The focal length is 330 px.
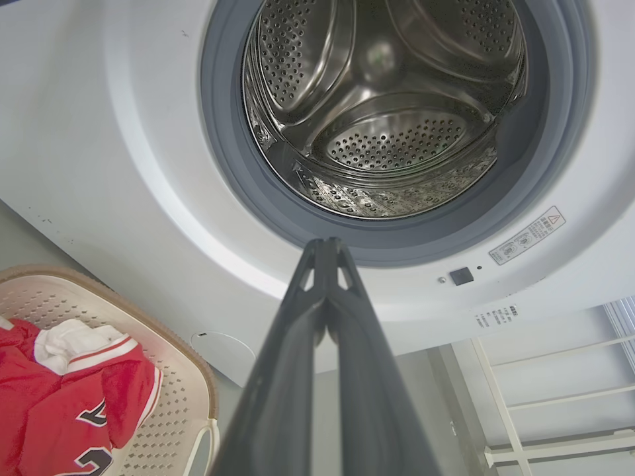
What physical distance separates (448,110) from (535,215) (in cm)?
39.4

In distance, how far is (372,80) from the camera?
0.630m

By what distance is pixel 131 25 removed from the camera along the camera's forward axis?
0.919ft

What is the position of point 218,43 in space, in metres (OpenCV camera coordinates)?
(-0.087, -0.170, 0.279)

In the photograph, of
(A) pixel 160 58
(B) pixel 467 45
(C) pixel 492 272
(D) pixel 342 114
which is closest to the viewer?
(A) pixel 160 58

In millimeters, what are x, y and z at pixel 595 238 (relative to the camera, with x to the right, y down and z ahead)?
(276, 1, 305)

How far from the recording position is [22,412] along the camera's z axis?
0.996ft

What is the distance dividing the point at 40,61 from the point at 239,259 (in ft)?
0.925

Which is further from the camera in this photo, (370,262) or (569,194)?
(370,262)

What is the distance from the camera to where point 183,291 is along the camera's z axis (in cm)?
46.8

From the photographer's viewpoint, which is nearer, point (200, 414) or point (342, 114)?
point (200, 414)

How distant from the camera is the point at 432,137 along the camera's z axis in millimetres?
682

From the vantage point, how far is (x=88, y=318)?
39.8cm

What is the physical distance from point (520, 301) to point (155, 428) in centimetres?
50.3

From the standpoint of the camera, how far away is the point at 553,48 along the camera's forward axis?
232mm

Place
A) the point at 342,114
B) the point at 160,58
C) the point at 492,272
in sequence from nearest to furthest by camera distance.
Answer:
1. the point at 160,58
2. the point at 492,272
3. the point at 342,114

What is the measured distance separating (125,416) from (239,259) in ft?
0.696

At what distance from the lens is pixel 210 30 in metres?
0.273

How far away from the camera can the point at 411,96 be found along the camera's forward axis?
24.87 inches

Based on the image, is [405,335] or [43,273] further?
[405,335]

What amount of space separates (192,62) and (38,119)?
18.6 centimetres

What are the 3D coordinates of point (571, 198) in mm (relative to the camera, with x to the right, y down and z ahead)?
(249, -38, 303)

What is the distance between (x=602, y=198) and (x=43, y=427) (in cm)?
56.9
